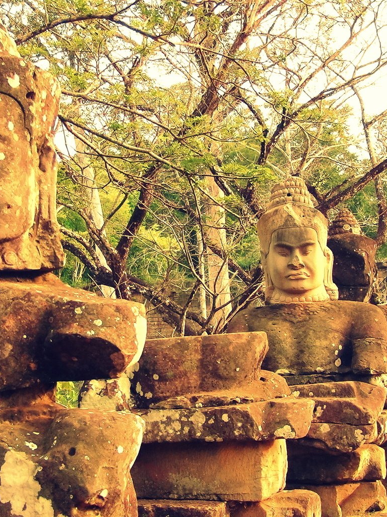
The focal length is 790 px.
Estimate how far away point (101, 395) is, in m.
3.643
